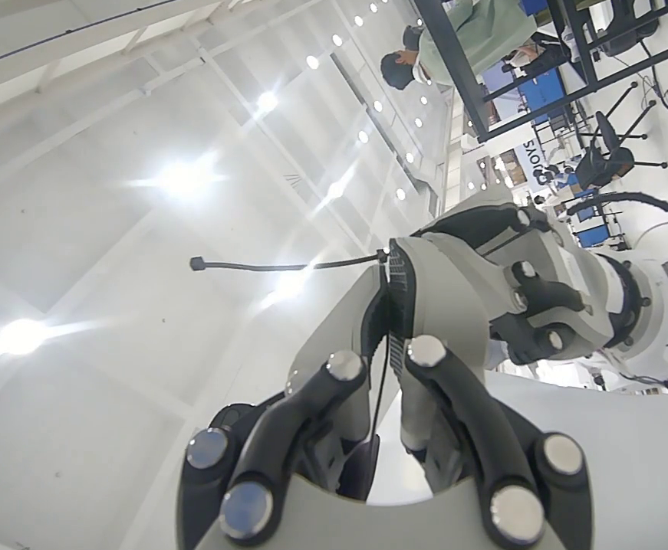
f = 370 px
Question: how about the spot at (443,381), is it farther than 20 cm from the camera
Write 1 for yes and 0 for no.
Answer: 0

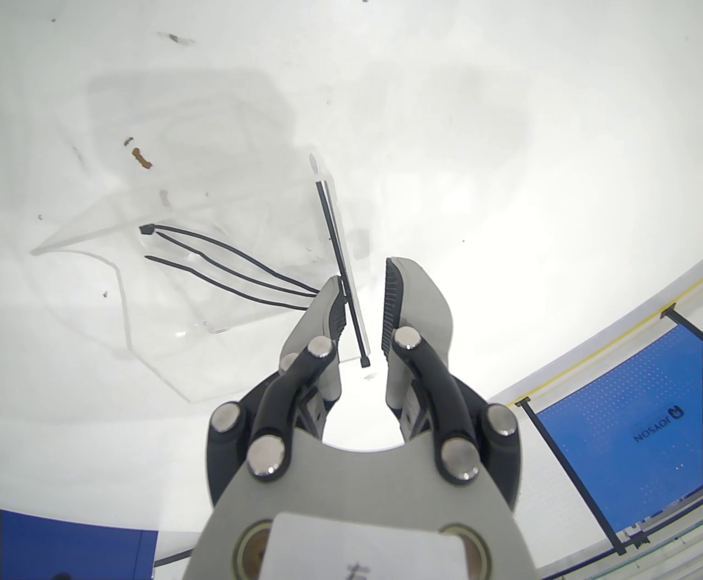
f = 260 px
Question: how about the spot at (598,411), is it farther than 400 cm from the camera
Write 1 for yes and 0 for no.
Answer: 0

